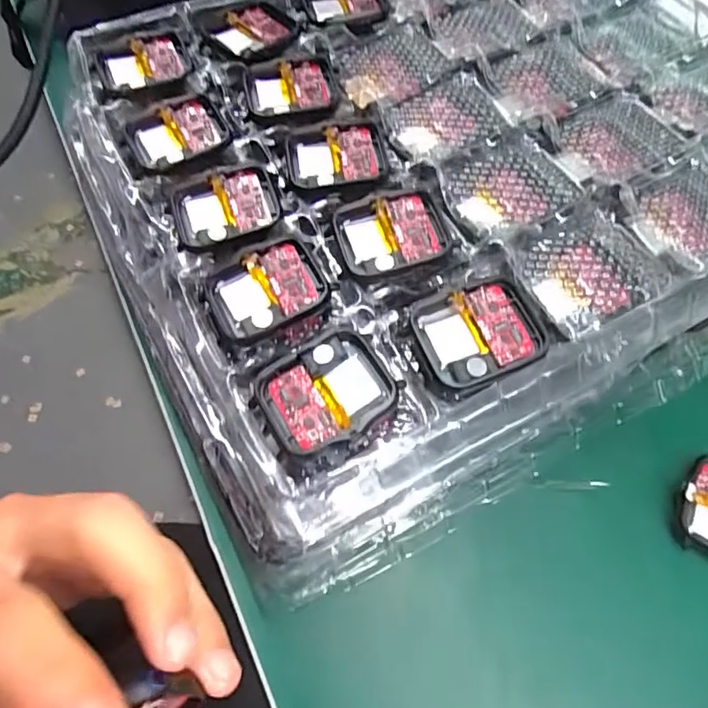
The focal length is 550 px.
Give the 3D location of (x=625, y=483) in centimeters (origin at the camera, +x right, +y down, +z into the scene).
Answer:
(12.3, 5.9, 24.9)

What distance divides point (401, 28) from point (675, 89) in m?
0.139

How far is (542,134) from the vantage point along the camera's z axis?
9.71 inches

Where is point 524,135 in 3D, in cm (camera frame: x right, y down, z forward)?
(7.7, -9.8, 24.6)

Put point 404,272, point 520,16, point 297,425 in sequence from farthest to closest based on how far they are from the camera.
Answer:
point 520,16, point 404,272, point 297,425

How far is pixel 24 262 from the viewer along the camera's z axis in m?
1.177

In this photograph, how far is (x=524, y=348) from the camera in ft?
0.640

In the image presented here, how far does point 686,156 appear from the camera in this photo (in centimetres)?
23.6

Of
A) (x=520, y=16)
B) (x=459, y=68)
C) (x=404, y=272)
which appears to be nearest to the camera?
(x=404, y=272)

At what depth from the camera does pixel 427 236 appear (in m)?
0.219

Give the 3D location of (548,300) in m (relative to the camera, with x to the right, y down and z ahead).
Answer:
(0.075, -0.020, 0.211)

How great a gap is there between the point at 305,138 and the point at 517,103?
0.102m

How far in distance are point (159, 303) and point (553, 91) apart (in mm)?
205

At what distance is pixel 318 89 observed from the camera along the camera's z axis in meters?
0.263

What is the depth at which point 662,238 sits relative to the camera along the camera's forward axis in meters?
0.219

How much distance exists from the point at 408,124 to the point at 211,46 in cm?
10.9

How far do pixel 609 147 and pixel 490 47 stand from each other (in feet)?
0.269

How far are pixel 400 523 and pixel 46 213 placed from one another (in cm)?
131.3

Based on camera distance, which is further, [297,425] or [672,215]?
[672,215]

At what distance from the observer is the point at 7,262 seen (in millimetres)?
1184

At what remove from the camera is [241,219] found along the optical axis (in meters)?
0.231

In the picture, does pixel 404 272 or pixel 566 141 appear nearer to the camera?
pixel 404 272

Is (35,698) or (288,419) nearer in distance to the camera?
(35,698)
